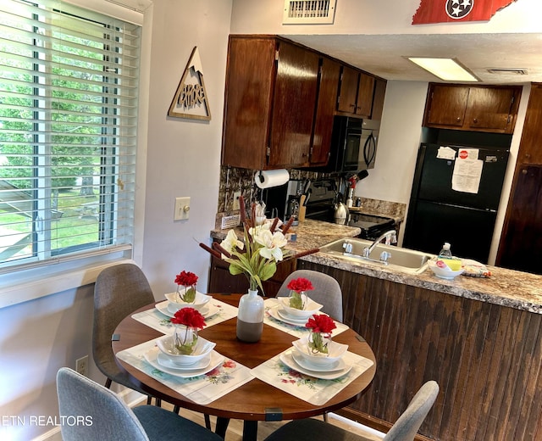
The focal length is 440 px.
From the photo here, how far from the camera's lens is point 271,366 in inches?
60.2

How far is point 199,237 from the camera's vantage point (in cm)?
277

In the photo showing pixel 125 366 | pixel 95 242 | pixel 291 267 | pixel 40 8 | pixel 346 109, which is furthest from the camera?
pixel 346 109

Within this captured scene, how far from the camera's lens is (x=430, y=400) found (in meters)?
1.24

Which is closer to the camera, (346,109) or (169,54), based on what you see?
(169,54)

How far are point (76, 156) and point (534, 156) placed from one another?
355 cm

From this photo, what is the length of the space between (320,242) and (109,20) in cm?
176

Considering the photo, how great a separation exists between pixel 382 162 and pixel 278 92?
7.03ft

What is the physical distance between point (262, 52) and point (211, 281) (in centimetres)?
149

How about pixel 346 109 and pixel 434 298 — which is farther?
pixel 346 109

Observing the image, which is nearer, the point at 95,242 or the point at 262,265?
the point at 262,265

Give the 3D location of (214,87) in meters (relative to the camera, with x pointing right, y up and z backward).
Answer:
(-0.34, 0.81, -2.66)

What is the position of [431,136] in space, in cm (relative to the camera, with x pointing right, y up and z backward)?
(163, 84, -443)

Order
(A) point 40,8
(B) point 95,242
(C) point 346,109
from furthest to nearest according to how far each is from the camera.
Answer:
1. (C) point 346,109
2. (B) point 95,242
3. (A) point 40,8

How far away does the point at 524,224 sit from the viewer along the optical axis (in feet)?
12.3

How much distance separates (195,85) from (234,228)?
1.00 metres

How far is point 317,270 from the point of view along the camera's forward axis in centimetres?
261

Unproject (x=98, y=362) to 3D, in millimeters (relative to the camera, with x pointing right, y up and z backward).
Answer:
(-752, -619, -1907)

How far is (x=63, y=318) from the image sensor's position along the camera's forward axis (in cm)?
202

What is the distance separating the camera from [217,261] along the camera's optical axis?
9.43 feet

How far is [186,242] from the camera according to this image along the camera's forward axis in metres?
2.67

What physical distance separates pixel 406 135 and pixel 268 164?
6.98 ft

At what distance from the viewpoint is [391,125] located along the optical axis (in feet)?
14.4
